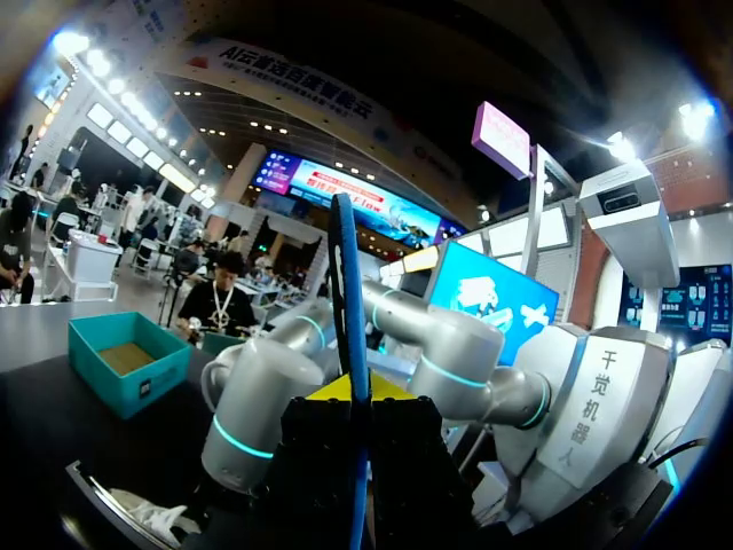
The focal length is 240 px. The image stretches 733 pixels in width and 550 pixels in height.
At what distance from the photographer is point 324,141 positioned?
210.12 inches

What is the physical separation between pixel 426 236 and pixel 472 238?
247.7cm

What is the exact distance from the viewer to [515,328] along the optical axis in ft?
4.803

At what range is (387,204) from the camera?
6405 millimetres

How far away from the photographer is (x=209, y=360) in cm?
87.8

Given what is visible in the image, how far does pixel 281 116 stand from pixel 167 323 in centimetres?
521.9

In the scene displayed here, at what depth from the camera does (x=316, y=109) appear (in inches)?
167.52

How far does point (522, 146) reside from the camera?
170.5 centimetres

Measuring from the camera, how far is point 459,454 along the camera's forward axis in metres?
1.556

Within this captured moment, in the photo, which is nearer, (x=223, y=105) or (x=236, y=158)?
(x=223, y=105)

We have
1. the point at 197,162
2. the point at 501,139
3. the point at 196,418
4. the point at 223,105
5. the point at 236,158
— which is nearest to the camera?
the point at 196,418

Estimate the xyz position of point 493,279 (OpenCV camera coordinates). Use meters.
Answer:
(0.878, -0.011, 1.500)

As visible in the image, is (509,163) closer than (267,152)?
Yes

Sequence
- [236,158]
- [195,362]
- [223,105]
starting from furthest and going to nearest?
[236,158], [223,105], [195,362]

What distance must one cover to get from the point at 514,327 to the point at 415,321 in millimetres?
1481

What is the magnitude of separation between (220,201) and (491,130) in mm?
6873

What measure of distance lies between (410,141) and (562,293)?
4.526 metres

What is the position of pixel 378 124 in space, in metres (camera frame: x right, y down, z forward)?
(0.307, -3.509, 4.632)

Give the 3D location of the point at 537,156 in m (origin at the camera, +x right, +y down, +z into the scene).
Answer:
(1.779, -1.279, 1.778)

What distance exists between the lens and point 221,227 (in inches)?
233.33

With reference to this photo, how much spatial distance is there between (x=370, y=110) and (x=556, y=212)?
439.6 centimetres

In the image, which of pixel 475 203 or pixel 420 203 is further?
pixel 420 203

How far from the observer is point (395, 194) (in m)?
6.393
